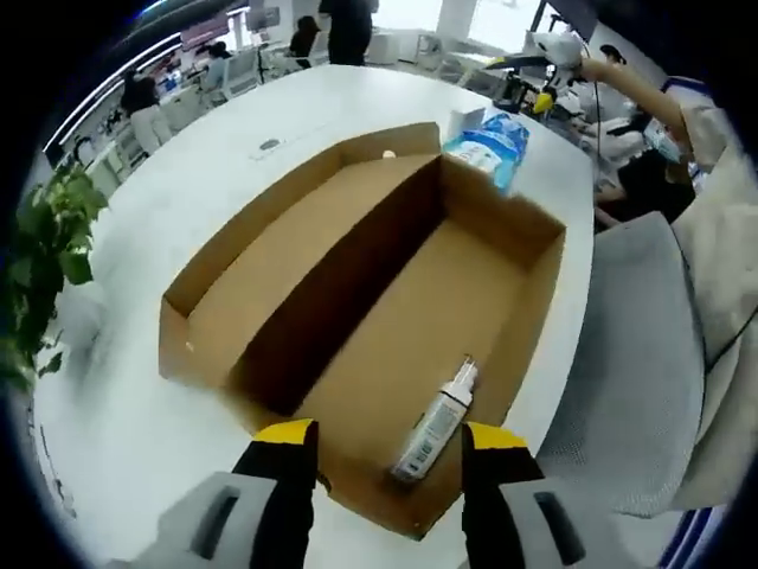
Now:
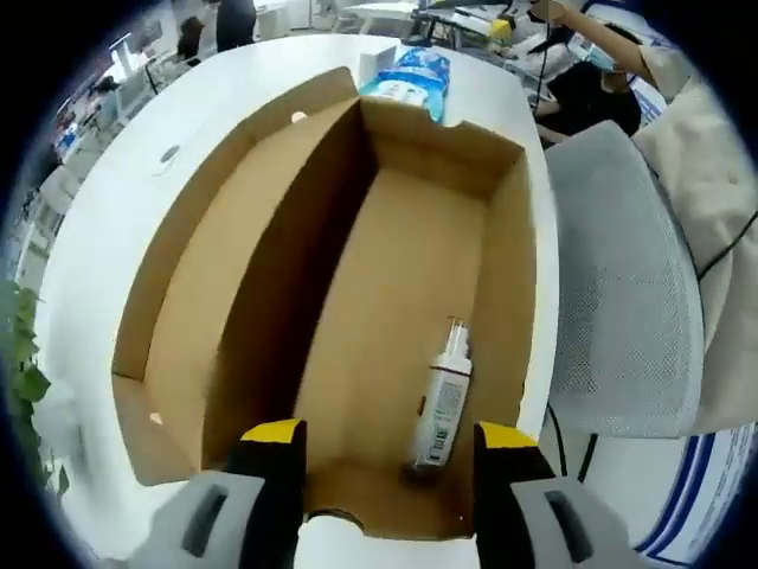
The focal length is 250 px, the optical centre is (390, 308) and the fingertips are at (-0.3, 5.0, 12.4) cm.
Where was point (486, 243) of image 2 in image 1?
[516, 305]
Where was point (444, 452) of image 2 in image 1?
[425, 465]
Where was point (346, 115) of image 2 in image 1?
[426, 167]
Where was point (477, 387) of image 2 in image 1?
[470, 416]
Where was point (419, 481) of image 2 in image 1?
[398, 484]
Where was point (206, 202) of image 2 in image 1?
[291, 201]
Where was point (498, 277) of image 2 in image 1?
[514, 332]
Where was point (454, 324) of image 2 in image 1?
[467, 361]
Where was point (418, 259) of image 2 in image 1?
[454, 302]
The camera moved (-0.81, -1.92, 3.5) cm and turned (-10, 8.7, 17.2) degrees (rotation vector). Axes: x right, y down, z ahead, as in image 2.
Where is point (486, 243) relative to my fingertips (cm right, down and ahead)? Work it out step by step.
In image 1: (516, 305)
Lens distortion: too large to triangulate
Depth ≈ 22.3 cm
Right of the camera ≈ 9.2 cm
Down from the camera ≈ -6.3 cm
Offset = (right, down, depth) - fingertips = (9.2, -6.3, 22.3) - (-0.3, 5.0, 12.4) = (9.5, -11.3, 9.9) cm
Between the fingers? no
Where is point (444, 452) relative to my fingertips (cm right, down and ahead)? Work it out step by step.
In image 1: (425, 465)
Lens distortion: large, but it mostly cancels out here
With the camera's turn undone = (425, 465) rotated by (10, -8.7, -17.2) degrees = (420, 398)
Parallax in y = 398 - 452 = -54 px
Pixels from centre = 398 - 308 = 90 px
Depth = (focal length * move down - pixels from centre * move ahead) / parallax = (250 * (-1.92) - 90 * 3.5) / (-54) = (-480 - 315) / (-54) = -795 / (-54) = 14.7 cm
Right of the camera ≈ 3.7 cm
Down from the camera ≈ 9.7 cm
Offset = (right, down, depth) - fingertips = (3.7, 9.7, 14.7) - (-0.3, 5.0, 12.4) = (4.0, 4.7, 2.3) cm
Between the fingers? no
